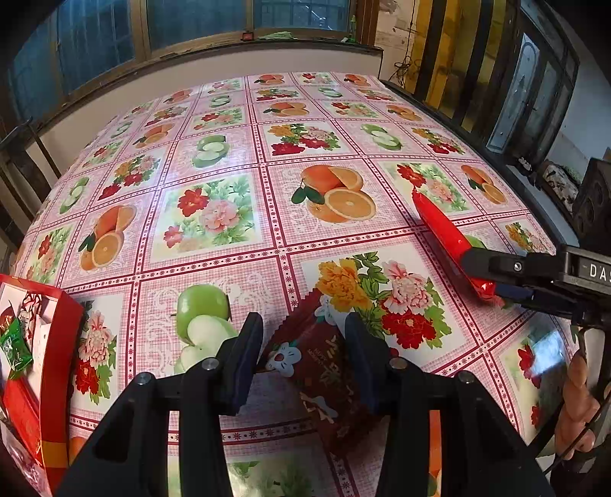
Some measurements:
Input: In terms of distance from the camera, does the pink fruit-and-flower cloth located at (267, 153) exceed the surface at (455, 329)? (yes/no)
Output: yes
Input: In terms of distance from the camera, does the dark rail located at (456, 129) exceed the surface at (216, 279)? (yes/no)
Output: yes
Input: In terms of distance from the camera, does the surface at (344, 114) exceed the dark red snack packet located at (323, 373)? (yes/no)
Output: yes
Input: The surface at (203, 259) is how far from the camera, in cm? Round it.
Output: 16 cm
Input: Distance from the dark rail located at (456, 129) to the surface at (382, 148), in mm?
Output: 271 mm
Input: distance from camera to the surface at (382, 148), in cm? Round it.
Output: 28 cm
